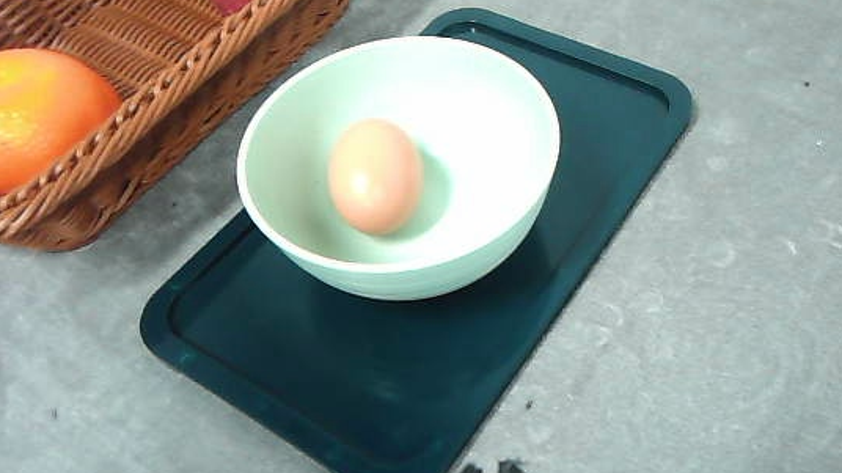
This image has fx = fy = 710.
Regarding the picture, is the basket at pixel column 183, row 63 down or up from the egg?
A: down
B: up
B
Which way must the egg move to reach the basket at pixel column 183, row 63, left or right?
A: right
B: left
B
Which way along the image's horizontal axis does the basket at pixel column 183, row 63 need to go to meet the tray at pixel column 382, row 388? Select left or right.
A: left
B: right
B
